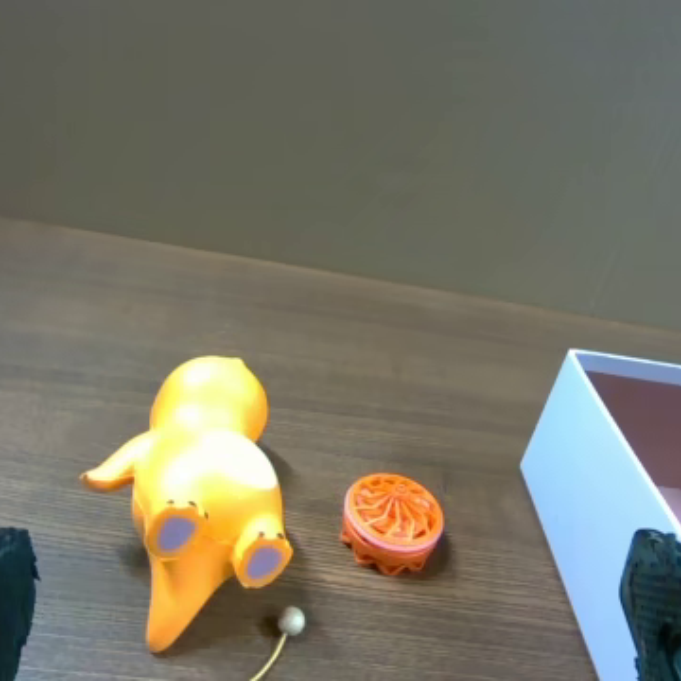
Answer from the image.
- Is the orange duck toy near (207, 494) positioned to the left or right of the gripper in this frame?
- Left
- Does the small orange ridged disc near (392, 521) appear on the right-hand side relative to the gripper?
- Yes
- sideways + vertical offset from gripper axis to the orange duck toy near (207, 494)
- Left 1.9 inches; down 3.5 inches
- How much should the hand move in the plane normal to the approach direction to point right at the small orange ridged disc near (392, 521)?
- Right 1.2 inches; down 5.7 inches
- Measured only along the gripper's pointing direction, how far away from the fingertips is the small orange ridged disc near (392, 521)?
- About 6.6 inches
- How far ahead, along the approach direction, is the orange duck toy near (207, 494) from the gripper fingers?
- About 4.8 inches
